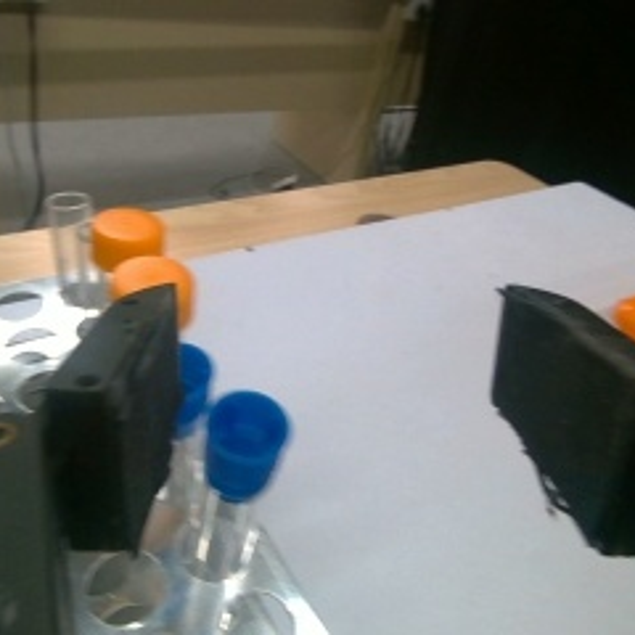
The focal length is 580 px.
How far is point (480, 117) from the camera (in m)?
1.407
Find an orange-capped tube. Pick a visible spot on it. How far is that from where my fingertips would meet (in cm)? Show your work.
Where the fingertips would meet: pixel (328, 355), depth ≈ 11.4 cm
Orange-capped tube: pixel (125, 226), depth ≈ 16.0 cm
Forward = object depth − fingertip depth = 16.0 − 11.4 = 4.6 cm
Right of the fingertips ≈ -5.2 cm
Down from the fingertips ≈ -3.3 cm
Total distance = √(forward² + right² + down²) = √(4.6² + (-5.2)² + (-3.3)²) = 7.7 cm
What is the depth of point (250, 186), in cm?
202.1
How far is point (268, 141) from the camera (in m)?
2.342
